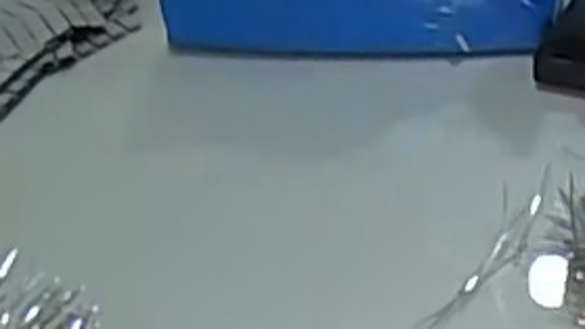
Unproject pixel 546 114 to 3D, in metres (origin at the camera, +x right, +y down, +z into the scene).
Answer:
(0.123, -0.024, 0.572)

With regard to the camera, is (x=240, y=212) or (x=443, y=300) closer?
(x=443, y=300)

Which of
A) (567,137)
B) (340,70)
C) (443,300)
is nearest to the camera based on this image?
(443,300)

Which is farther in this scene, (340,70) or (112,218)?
(340,70)

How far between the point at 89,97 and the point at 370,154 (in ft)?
0.538

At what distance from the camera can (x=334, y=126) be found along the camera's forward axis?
59.4 centimetres

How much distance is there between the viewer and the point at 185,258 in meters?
0.528

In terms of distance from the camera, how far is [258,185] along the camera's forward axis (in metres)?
0.567

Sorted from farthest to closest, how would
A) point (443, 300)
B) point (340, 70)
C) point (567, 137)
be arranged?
point (340, 70) → point (567, 137) → point (443, 300)

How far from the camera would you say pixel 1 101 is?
2.107ft

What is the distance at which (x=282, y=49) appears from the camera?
2.103ft

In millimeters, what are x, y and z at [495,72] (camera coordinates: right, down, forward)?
(104, -47, 603)

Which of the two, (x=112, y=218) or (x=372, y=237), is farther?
(x=112, y=218)

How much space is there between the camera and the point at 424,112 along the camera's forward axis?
0.582 metres

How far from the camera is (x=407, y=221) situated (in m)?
0.519

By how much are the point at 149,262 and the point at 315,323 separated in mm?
92

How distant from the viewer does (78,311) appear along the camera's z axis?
18.94 inches

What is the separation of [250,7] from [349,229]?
15.9 centimetres

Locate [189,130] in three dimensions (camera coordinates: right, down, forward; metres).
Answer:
(-0.051, -0.017, 0.603)

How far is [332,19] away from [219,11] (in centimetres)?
6.1

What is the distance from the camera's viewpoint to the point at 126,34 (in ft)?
2.234

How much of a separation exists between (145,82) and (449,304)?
24.0cm

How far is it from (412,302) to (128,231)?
14.8cm
